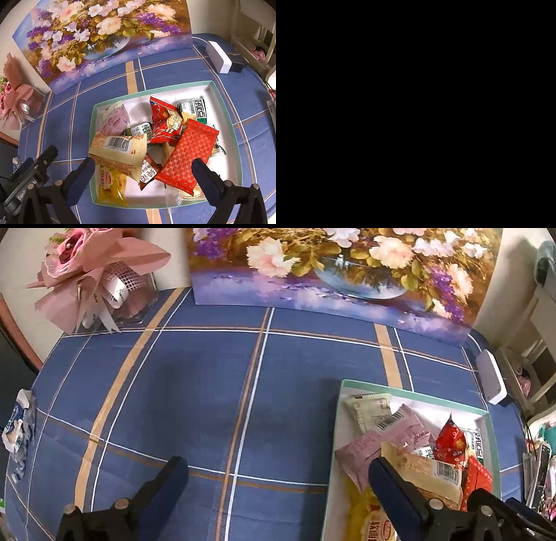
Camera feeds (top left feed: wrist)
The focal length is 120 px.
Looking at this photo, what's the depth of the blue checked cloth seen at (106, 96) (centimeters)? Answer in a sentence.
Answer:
The blue checked cloth seen at (106, 96) is at a depth of 31.8 centimeters.
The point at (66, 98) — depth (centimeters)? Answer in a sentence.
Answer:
From the lens, the point at (66, 98) is about 38.8 centimeters away.
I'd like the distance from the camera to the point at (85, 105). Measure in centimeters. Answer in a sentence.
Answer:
From the lens, the point at (85, 105) is about 33.0 centimeters away.
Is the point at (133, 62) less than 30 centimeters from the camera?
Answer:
No
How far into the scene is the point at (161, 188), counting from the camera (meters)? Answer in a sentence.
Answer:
Along the camera's viewing axis, the point at (161, 188) is 0.175 meters out.
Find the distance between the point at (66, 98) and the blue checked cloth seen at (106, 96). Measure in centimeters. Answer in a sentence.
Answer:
The estimated distance from the blue checked cloth seen at (106, 96) to the point at (66, 98) is 20.0 centimeters.
